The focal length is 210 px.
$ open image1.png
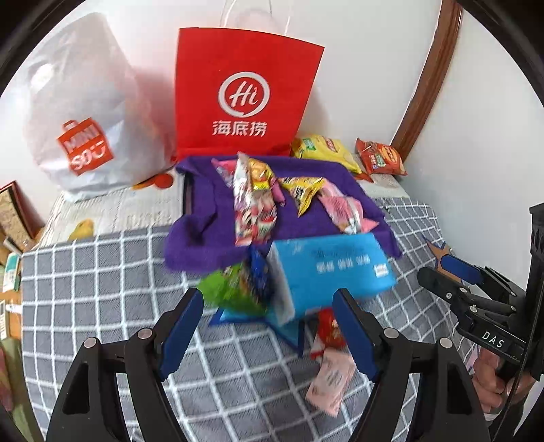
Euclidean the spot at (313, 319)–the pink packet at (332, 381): 0.08 metres
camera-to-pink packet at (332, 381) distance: 0.18 metres
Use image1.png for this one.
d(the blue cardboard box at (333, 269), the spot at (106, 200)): 0.38 metres
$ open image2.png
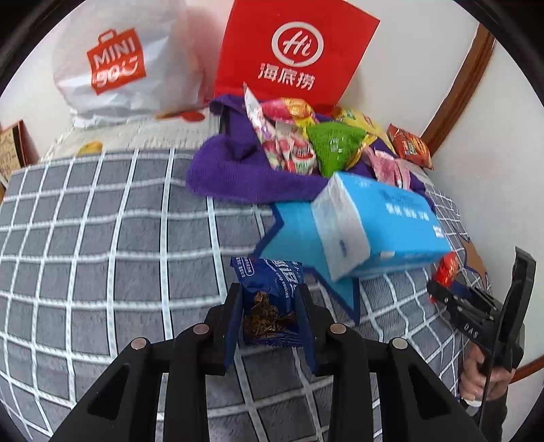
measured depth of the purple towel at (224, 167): 0.17 metres
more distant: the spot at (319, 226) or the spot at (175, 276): The spot at (319, 226)
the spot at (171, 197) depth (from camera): 0.17 metres
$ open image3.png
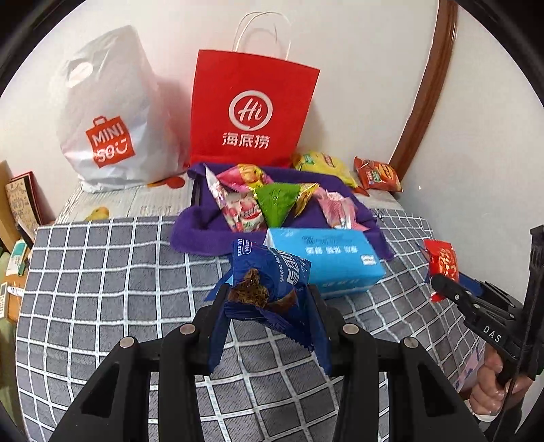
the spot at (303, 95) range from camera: 0.34 metres
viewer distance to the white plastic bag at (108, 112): 0.22 metres
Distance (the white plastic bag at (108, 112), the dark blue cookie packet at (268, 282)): 0.36 metres
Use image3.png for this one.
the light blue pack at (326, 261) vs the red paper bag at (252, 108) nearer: The light blue pack
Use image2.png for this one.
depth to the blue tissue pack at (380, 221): 0.15 metres
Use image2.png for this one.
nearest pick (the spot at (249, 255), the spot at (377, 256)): The spot at (377, 256)
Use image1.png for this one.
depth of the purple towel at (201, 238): 0.27 metres
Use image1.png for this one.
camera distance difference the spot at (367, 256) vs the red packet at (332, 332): 0.04 metres
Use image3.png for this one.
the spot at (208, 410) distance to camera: 0.14 metres
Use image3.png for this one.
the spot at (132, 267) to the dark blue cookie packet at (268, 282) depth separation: 0.13 metres
